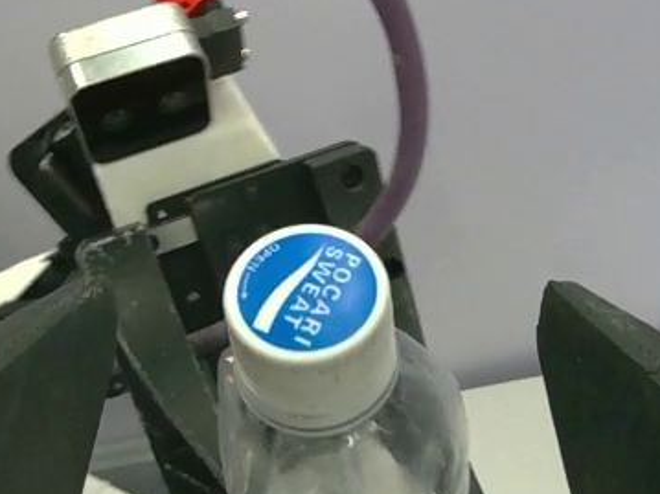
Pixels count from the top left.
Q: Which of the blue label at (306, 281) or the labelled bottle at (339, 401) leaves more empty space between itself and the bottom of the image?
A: the blue label
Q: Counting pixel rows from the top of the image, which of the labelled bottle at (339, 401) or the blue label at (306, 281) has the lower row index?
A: the blue label
